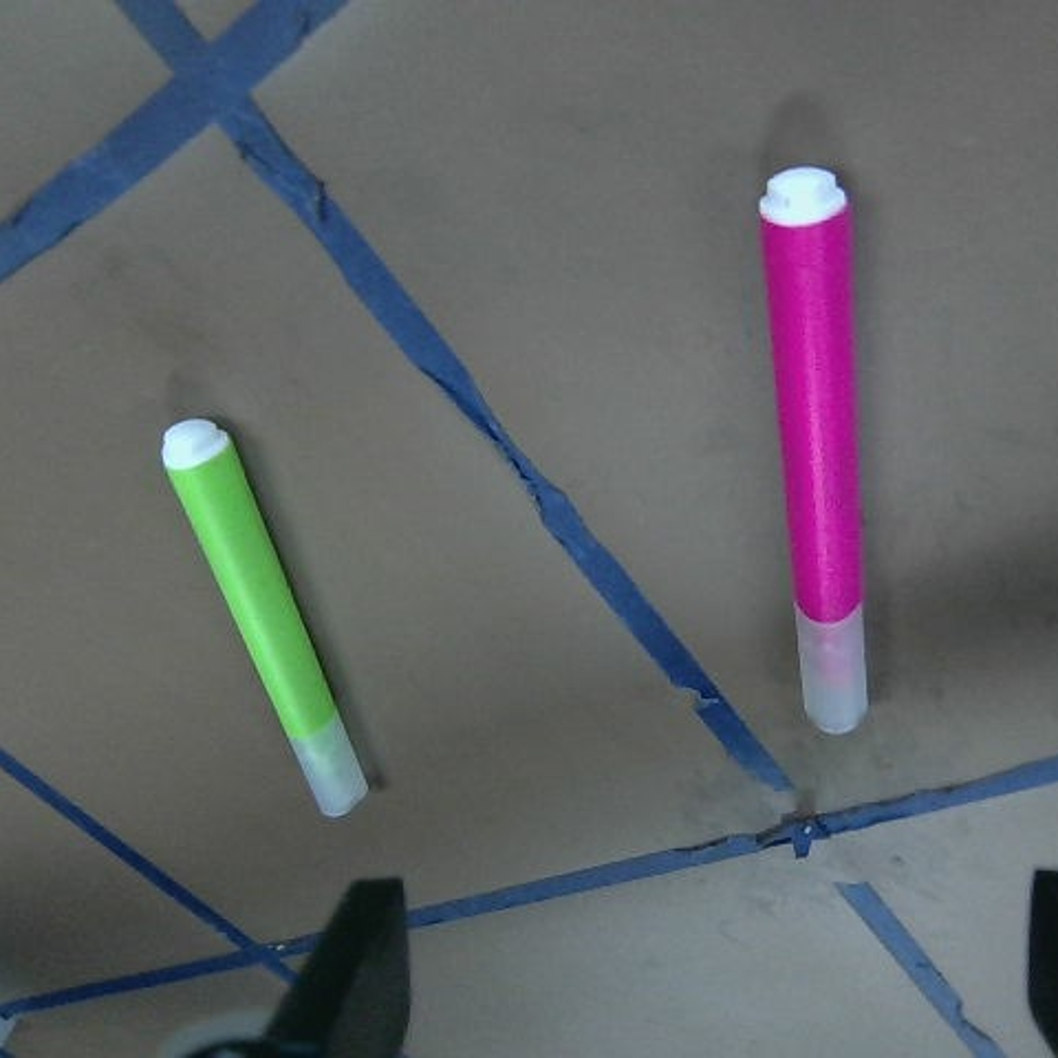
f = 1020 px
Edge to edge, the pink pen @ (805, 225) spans 1.4 centimeters.
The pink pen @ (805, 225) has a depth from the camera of 17.5 centimeters.
